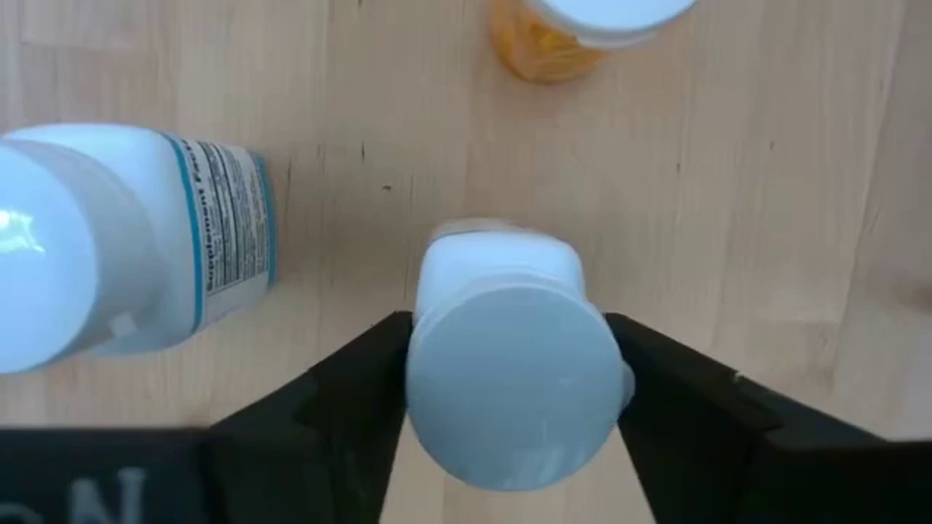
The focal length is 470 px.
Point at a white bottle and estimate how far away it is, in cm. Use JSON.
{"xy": [137, 211], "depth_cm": 8.7}
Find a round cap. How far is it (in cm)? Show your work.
Position in the image: (522, 379)
Edge pixels: (416, 431), (610, 334)
Span in pixels = sqrt((610 - 416)^2 + (431 - 334)^2) = 217 px
Physical span ≈ 3.8 cm
Depth = focal length * physical span / span in pixels = 470 * 3.8 / 217 = 8.2 cm
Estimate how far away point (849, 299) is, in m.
0.171
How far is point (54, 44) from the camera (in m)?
0.148
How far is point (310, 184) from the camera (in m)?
0.157
